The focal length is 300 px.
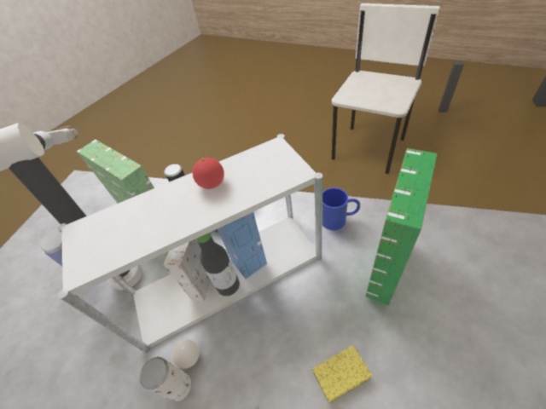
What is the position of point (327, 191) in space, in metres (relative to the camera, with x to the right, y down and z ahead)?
(0.148, -0.036, 0.824)

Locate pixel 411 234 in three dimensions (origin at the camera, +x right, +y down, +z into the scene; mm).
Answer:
(225, 49, 489)

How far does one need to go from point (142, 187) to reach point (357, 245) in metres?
0.563

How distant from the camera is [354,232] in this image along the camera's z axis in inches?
32.92

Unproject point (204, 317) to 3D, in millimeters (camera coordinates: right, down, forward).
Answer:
(-165, 272, 722)

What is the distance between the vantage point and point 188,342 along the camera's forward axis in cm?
64.6

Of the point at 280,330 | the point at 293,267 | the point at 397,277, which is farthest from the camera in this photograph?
the point at 293,267

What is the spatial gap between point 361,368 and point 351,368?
0.065 ft

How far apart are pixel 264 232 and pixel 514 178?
5.963 ft

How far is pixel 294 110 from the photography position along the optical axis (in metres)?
2.625

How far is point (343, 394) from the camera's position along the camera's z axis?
588 mm

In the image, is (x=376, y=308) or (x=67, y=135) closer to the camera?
(x=376, y=308)

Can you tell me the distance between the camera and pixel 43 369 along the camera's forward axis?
27.28 inches

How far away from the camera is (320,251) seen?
76.2 cm

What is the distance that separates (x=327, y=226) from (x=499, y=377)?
47.5 centimetres

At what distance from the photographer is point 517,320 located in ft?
2.102

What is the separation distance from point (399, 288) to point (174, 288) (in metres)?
0.558

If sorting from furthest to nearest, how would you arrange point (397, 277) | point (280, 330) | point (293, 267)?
point (293, 267) → point (280, 330) → point (397, 277)

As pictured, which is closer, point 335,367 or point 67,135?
point 335,367

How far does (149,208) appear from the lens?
56.8 centimetres

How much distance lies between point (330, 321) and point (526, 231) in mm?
567

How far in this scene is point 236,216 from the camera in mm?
540

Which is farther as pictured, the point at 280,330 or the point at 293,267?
the point at 293,267
